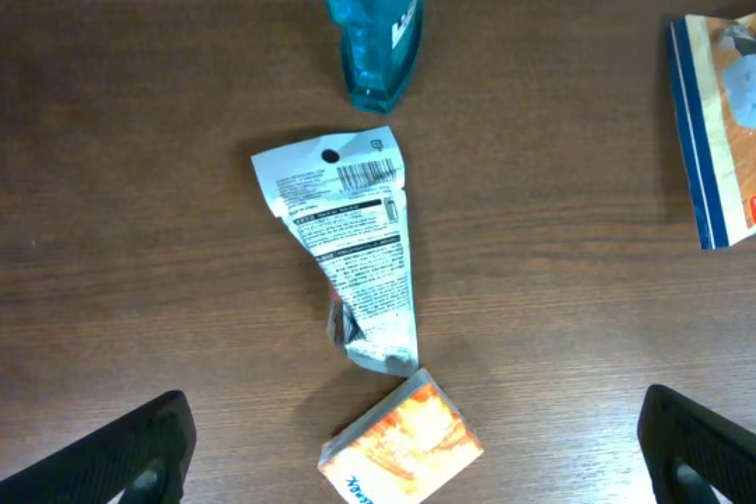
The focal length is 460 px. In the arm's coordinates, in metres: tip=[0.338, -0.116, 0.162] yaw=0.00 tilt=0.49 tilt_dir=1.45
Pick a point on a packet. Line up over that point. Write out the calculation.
Packet: pixel (332, 177)
Spot straight below the gripper: (400, 324)
Gap right in the image ≈ -0.036 m
Gap up in the image ≈ 0.077 m
Image right, in the arm's axes = (cos(yaw), sin(yaw)) = (cos(0.00), sin(0.00)) = (1.000, 0.000)
Image up, in the arm's axes = (-sin(yaw), cos(yaw)) = (0.000, 1.000)
Move = gap right · image right + gap up · image up = -0.036 · (1.000, 0.000) + 0.077 · (0.000, 1.000) = (-0.036, 0.077) m
New position = tip + move = (0.338, -0.116) + (-0.036, 0.077) = (0.302, -0.039) m
Length of the move = √((-0.036)² + 0.077²) = 0.085 m
Lined up already (within 0.02 m)? 0.085 ≥ 0.02, so no
